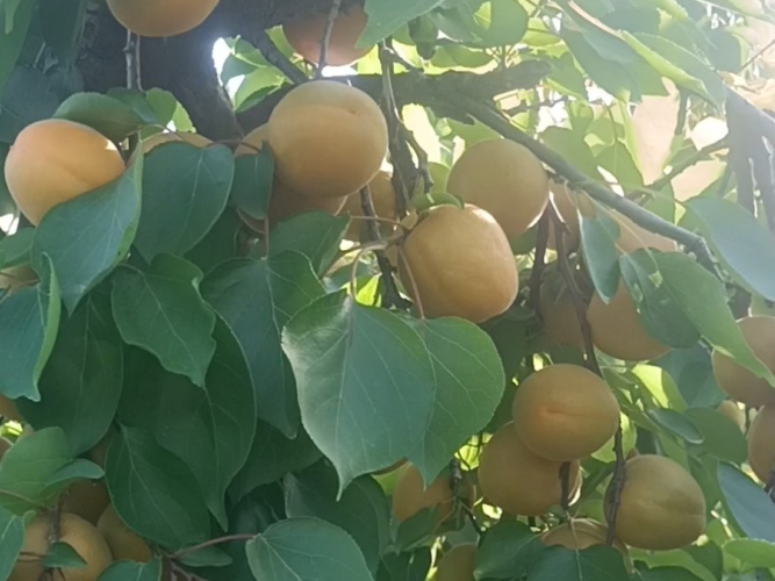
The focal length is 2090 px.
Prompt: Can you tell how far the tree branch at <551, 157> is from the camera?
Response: The tree branch at <551, 157> sits 0.872 m from the camera.

